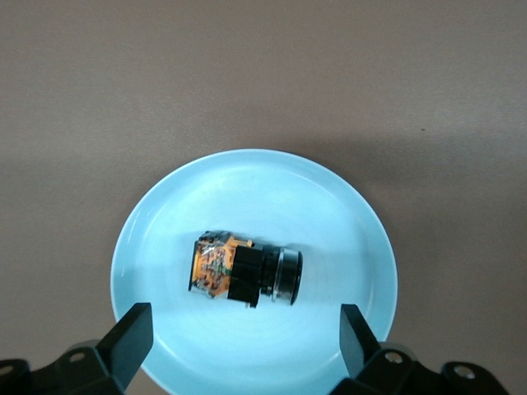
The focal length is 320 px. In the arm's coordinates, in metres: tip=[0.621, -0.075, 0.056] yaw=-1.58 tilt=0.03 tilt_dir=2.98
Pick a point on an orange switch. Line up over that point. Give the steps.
Orange switch: pixel (245, 276)
Spot straight below the gripper: (248, 301)
Offset right in the picture ≈ -0.001 m
Offset up in the picture ≈ 0.015 m
Picture right, in the arm's axes = (cos(yaw), sin(yaw)) = (cos(-1.58), sin(-1.58)) = (-0.009, -1.000)
Picture up, in the arm's axes = (-sin(yaw), cos(yaw)) = (1.000, -0.009)
Move = offset right * picture right + offset up * picture up = -0.001 * (-0.009, -1.000) + 0.015 * (1.000, -0.009) = (0.015, 0.001) m
Goal = tip + move = (0.621, -0.075) + (0.015, 0.001) = (0.636, -0.074) m
Distance to move = sqrt(0.015^2 + 0.001^2) = 0.015 m
Lined up to begin with (within 0.02 m)? 0.015 < 0.02, so yes
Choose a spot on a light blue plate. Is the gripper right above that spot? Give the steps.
Light blue plate: pixel (247, 189)
Spot straight below the gripper: (248, 301)
Offset right in the picture ≈ 0.000 m
Offset up in the picture ≈ 0.065 m
Picture right, in the arm's axes = (cos(yaw), sin(yaw)) = (cos(-1.58), sin(-1.58)) = (-0.009, -1.000)
Picture up, in the arm's axes = (-sin(yaw), cos(yaw)) = (1.000, -0.009)
Move = offset right * picture right + offset up * picture up = 0.000 * (-0.009, -1.000) + 0.065 * (1.000, -0.009) = (0.065, -0.001) m
Goal = tip + move = (0.621, -0.075) + (0.065, -0.001) = (0.686, -0.076) m
Distance to move = sqrt(0.065^2 + (-0.001)^2) = 0.065 m
Lined up (within 0.02 m)? 0.065 >= 0.02, so no
